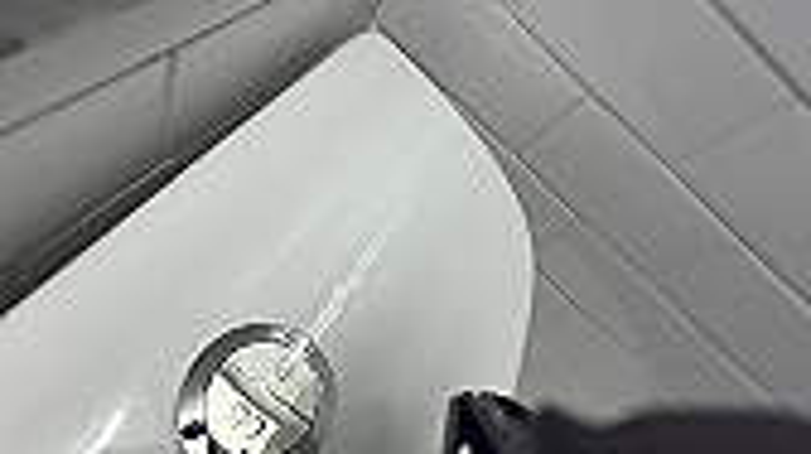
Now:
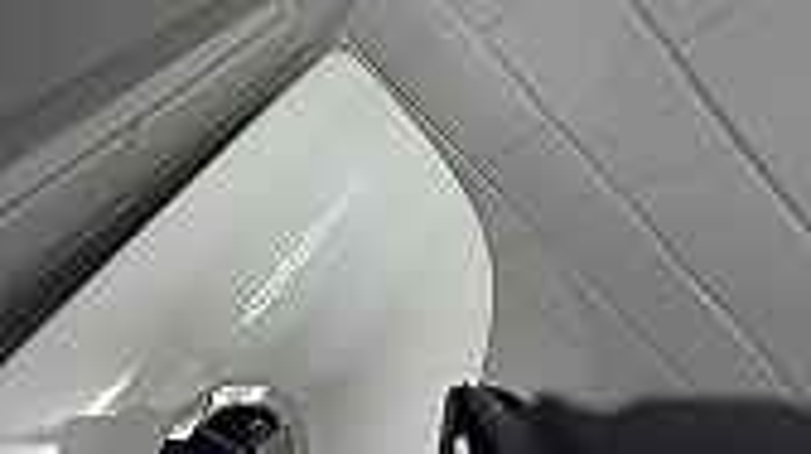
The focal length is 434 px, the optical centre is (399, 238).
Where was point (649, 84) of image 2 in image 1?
[692, 38]
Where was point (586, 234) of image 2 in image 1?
[633, 216]
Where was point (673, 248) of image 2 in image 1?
[734, 226]
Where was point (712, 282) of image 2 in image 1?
[781, 264]
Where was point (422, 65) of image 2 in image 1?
[453, 48]
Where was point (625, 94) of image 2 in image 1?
[666, 52]
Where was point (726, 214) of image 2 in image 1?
[794, 179]
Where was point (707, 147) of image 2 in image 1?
[764, 101]
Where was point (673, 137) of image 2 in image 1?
[724, 95]
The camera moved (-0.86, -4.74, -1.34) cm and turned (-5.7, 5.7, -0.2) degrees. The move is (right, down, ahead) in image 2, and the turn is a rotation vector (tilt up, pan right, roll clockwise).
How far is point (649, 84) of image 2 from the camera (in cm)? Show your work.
Same point in image 1: (692, 38)
Lens distortion: small
With the camera's turn undone = (692, 38) rotated by (5.7, -5.7, 0.2) degrees = (646, -2)
Parallax in y = -2 - 84 = -86 px
Pixels from centre = -2 - 238 = -240 px
Depth = (focal length * move down - pixels from centre * move ahead) / parallax = (434 * (-4.74) - (-240) * (-1.34)) / (-86) = (-2057.16 - 321.6) / (-86) = -2378.76 / (-86) = 27.7 cm
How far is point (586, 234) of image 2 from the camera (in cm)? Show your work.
Same point in image 1: (633, 216)
Lens distortion: small
With the camera's turn undone = (633, 216) rotated by (5.7, -5.7, 0.2) degrees = (582, 175)
Parallax in y = 175 - 234 = -59 px
Pixels from centre = 175 - 238 = -63 px
Depth = (focal length * move down - pixels from centre * move ahead) / parallax = (434 * (-4.74) - (-63) * (-1.34)) / (-59) = (-2057.16 - 84.42) / (-59) = -2141.58 / (-59) = 36.3 cm
